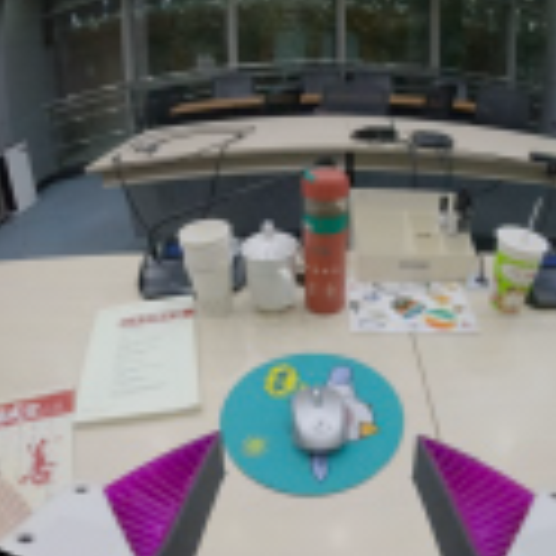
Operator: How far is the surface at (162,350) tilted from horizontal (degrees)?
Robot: 1
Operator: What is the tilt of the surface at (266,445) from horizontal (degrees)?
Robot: 0
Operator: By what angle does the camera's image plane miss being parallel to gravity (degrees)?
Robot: 32
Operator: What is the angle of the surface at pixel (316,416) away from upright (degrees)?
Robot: 87
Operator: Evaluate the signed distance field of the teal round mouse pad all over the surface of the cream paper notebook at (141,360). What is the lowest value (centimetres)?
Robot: 3
